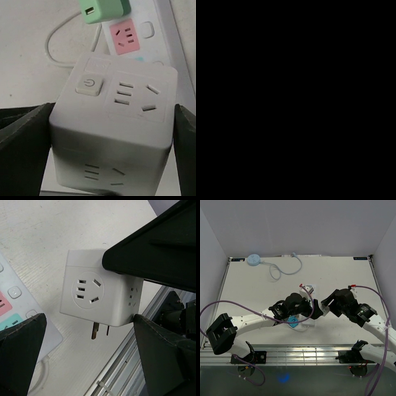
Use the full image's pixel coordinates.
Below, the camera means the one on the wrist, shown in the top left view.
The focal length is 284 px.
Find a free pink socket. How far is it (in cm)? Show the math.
Position in the image: (125, 37)
Endpoints: (120, 23), (129, 52)
Apparent size = sqrt((129 - 120)^2 + (52 - 23)^2) = 30 px
Real size ≈ 3.3 cm
Distance = focal length * real size / apparent size = 284 * 3.3 / 30 = 31.2 cm
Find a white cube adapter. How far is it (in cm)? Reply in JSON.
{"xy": [113, 120], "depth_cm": 13.4}
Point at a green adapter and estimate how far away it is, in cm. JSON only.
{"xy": [100, 1], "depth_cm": 26.0}
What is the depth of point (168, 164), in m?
0.357
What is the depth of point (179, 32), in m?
0.298
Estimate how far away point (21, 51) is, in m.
0.497
